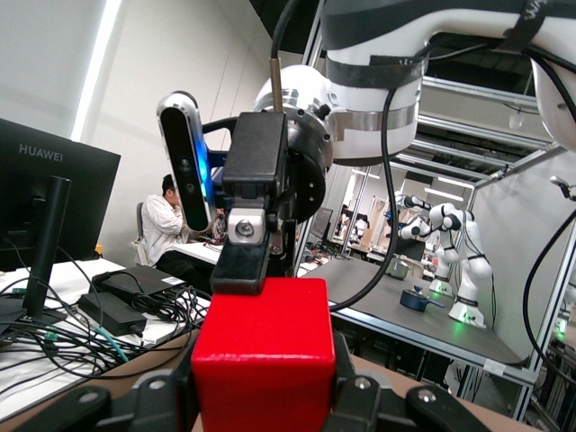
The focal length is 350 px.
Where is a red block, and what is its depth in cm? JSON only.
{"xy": [265, 362], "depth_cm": 11.3}
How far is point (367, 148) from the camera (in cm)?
35.5
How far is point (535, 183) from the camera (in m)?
2.220
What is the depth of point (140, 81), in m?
2.966
